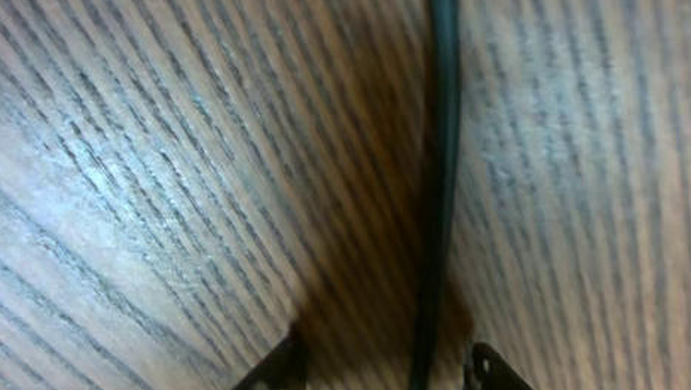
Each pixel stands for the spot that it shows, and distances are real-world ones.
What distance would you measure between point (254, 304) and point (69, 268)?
0.03m

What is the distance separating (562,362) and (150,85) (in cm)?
9.3

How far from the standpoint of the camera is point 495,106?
74mm

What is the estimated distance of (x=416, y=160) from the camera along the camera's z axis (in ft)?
0.26

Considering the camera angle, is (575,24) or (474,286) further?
(474,286)

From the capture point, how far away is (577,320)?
3.63 inches

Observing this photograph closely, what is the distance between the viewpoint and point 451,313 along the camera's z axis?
3.61 inches

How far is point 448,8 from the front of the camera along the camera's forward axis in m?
0.07

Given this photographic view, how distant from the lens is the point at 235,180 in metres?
0.08

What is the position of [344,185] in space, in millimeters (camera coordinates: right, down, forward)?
(0, -2, 81)

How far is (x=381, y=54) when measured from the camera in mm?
71

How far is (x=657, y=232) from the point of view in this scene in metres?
0.08

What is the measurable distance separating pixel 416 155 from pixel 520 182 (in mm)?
19

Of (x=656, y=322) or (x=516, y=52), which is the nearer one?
(x=516, y=52)

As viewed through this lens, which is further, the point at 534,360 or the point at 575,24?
the point at 534,360

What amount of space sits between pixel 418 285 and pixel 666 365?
0.06 m

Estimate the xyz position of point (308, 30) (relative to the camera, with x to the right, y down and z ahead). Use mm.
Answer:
(-5, -24, 70)

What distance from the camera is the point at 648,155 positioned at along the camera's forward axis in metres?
0.08

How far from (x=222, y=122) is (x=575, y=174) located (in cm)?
5.9

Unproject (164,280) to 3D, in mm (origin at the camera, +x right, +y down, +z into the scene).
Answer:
(-32, 15, 90)
